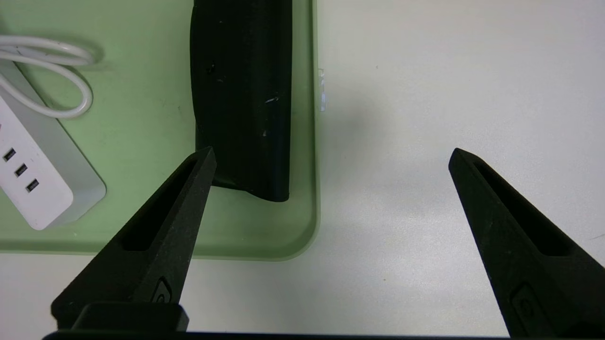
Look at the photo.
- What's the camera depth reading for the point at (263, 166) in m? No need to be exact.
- About 0.20 m from the camera.
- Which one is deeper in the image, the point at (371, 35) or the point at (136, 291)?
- The point at (371, 35) is further away.
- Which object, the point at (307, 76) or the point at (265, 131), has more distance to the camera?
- the point at (307, 76)
